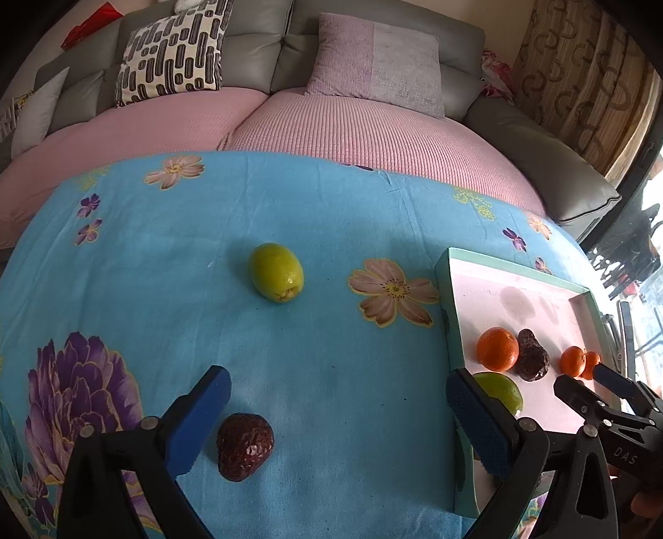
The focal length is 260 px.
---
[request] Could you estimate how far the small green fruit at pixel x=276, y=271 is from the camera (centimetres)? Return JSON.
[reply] {"answer_cm": 18.2}
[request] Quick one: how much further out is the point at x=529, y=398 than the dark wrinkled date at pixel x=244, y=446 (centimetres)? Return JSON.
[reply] {"answer_cm": 6.1}
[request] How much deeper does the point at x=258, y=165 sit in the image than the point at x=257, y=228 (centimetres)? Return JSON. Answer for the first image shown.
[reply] {"answer_cm": 6.6}
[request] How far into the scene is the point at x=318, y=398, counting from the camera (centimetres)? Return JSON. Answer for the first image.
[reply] {"answer_cm": 15.4}
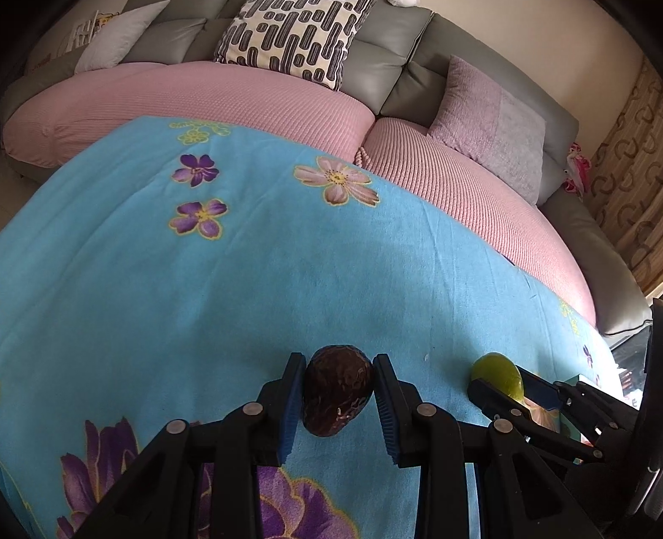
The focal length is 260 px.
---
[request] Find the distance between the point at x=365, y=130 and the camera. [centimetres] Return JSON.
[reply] {"answer_cm": 54.3}
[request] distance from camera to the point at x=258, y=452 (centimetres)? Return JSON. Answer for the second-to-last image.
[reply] {"answer_cm": 10.6}
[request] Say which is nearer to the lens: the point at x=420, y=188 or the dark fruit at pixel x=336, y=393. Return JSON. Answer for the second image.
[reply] {"answer": "dark fruit at pixel x=336, y=393"}
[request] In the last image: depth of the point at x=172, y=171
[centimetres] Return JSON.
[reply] {"answer_cm": 17.9}
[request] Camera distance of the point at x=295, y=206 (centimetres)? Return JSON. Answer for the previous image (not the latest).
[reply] {"answer_cm": 26.7}
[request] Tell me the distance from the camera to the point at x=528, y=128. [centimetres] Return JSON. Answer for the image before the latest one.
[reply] {"answer_cm": 56.5}
